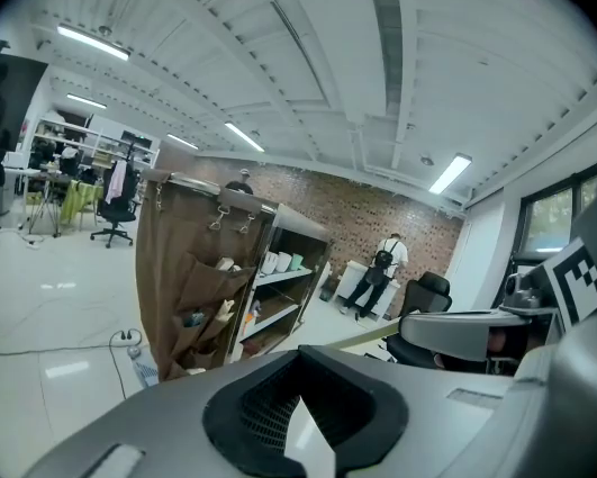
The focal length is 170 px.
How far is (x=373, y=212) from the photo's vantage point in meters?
3.258

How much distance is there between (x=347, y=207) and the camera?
11.272 feet

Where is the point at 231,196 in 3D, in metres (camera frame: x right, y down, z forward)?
(-0.153, -0.100, 0.371)

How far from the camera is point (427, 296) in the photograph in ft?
4.627

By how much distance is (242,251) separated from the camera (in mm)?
512

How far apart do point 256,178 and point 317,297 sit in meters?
3.375

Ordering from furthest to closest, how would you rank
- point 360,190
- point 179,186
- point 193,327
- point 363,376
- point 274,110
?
point 360,190 > point 274,110 > point 193,327 > point 179,186 > point 363,376

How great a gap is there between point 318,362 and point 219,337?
2.299ft

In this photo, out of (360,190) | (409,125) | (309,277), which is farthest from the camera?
(360,190)

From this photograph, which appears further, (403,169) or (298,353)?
(403,169)

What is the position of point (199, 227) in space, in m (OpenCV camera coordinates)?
(-0.225, -0.029, 0.354)

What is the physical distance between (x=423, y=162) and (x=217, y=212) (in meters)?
2.718

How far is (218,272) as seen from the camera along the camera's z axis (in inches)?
14.93

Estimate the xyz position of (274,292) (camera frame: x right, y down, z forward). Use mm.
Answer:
(-185, 423, 1276)

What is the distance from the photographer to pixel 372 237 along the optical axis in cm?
320.2

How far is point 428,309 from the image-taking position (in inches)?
53.70

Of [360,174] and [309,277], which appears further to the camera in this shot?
[360,174]

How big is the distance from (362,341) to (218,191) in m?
0.373

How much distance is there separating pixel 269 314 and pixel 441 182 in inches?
114.30

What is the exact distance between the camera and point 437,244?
2.792 meters

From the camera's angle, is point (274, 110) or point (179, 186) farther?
point (274, 110)

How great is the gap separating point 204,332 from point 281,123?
143.87 inches

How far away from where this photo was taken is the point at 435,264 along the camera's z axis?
9.080 ft
